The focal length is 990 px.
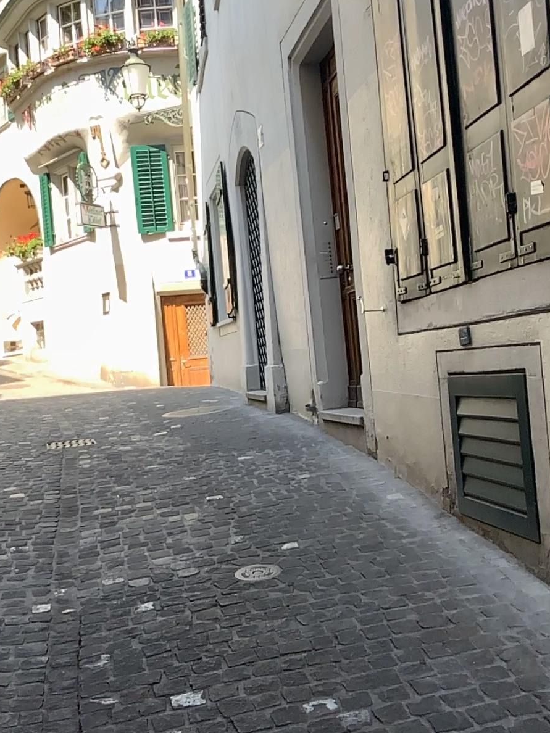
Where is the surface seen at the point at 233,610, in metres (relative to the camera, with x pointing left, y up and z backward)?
(0.15, -0.89, -3.63)

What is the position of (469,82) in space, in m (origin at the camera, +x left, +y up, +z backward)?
(-0.75, 1.09, -3.80)

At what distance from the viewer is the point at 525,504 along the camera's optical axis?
3690mm

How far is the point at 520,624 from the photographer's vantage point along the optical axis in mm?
3206

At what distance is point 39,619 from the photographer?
145 inches

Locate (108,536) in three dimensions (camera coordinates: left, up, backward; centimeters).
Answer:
(79, -81, -473)

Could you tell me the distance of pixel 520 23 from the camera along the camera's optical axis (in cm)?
325

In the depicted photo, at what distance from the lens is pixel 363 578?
380 cm

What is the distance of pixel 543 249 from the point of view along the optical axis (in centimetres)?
330

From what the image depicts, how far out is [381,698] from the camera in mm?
2806

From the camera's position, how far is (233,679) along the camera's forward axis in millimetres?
3036

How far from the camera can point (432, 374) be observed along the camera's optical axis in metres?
4.64
